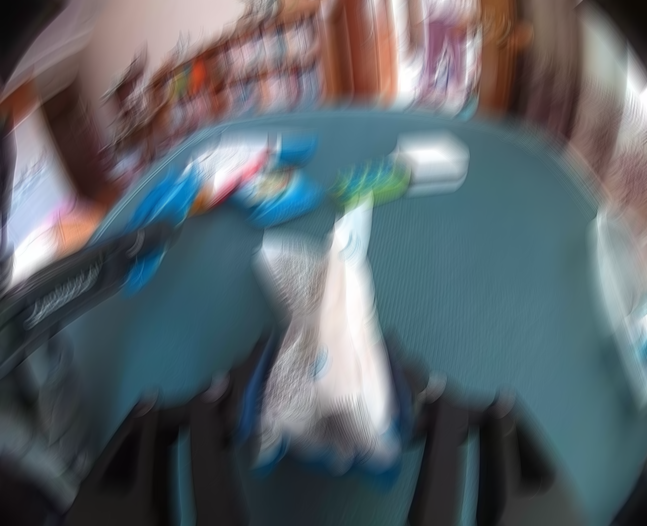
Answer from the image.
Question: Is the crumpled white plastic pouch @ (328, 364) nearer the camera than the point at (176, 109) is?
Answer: Yes

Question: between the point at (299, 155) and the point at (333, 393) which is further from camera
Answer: point at (299, 155)

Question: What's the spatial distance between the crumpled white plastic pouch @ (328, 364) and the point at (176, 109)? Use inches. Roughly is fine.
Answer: 87

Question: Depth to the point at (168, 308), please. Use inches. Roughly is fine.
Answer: 6

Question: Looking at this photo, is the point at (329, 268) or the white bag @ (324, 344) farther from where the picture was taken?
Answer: point at (329, 268)

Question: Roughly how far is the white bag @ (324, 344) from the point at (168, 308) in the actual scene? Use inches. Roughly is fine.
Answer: 6

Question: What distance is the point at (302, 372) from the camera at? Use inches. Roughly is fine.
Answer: 3

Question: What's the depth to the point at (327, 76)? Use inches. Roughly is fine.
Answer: 34

